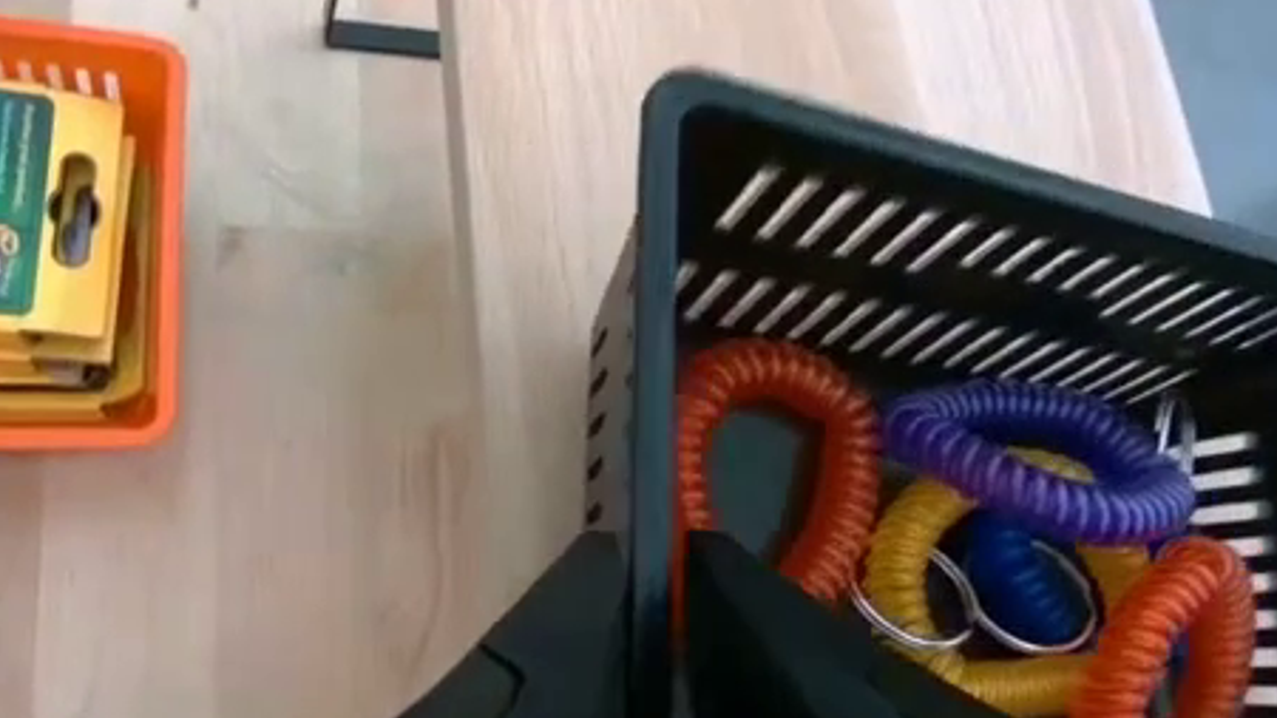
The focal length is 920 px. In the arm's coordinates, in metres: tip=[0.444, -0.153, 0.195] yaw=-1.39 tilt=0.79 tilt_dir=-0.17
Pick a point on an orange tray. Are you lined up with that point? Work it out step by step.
Orange tray: at (120, 66)
Where the gripper would land if it went straight down: (390, 688)
Gap right in the image ≈ -0.093 m
Gap up in the image ≈ 0.151 m
Image right, in the arm's axes = (cos(yaw), sin(yaw)) = (cos(-1.39), sin(-1.39)) = (0.180, -0.984)
Image up, in the arm's axes = (-sin(yaw), cos(yaw)) = (0.984, 0.180)
Move = gap right × image right + gap up × image up = -0.093 × (0.180, -0.984) + 0.151 × (0.984, 0.180) = (0.132, 0.119) m
Goal = tip + move = (0.444, -0.153) + (0.132, 0.119) = (0.576, -0.034) m
Length of the move = √(0.132² + 0.119²) = 0.178 m
Lined up (within 0.02 m)? 0.178 ≥ 0.02, so no
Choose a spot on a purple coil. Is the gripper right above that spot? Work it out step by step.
Purple coil: at (946, 429)
Where the gripper would land if it went straight down: (390, 688)
Gap right in the image ≈ 0.074 m
Gap up in the image ≈ 0.036 m
Image right, in the arm's axes = (cos(yaw), sin(yaw)) = (cos(-1.39), sin(-1.39)) = (0.180, -0.984)
Image up, in the arm's axes = (-sin(yaw), cos(yaw)) = (0.984, 0.180)
Move = gap right × image right + gap up × image up = 0.074 × (0.180, -0.984) + 0.036 × (0.984, 0.180) = (0.049, -0.066) m
Goal = tip + move = (0.444, -0.153) + (0.049, -0.066) = (0.493, -0.219) m
Length of the move = √(0.049² + (-0.066)²) = 0.082 m
Lined up (within 0.02 m)? 0.082 ≥ 0.02, so no
